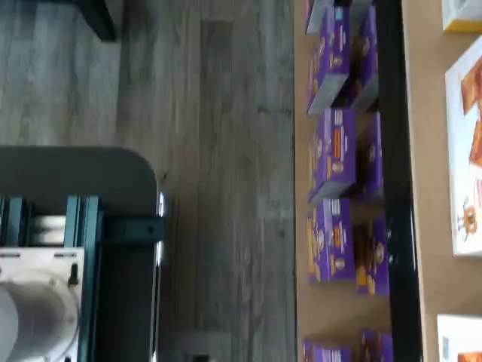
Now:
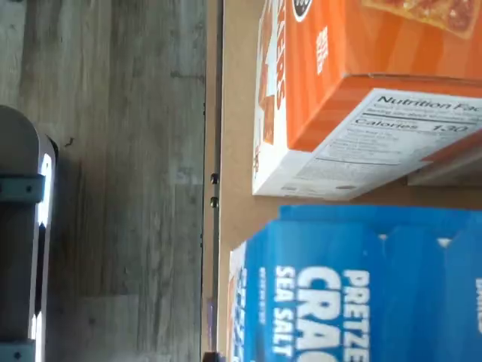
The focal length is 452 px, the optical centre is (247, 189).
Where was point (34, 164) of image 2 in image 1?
[153, 204]
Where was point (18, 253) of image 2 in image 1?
[138, 292]
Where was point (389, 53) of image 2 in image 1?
out of view
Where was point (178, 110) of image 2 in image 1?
[266, 144]
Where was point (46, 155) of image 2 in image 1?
[161, 195]
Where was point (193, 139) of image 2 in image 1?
[281, 173]
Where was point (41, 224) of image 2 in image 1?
[157, 262]
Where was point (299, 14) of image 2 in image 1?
out of view
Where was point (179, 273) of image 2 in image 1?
[271, 309]
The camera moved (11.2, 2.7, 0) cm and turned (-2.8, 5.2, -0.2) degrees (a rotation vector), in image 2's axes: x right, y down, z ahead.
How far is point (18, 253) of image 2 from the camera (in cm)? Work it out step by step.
Match in image 1: (138, 292)
Lens distortion: small
With the camera's turn undone = (138, 292) rotated by (2.8, -5.2, 0.2) degrees = (94, 271)
Disparity in x = 94 - 18 = 76 px
Pixels from centre = 94 - 247 = -153 px
Depth = (focal length * move right - pixels from centre * move ahead) / disparity = (452 * 11.2 - (-153) * 0) / 76 = (5062.4 - 0) / 76 = 5062.4 / 76 = 66.6 cm
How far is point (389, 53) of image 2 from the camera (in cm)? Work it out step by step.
Match in image 1: out of view, so can't triangulate
Depth by eye ~ 12.7 cm
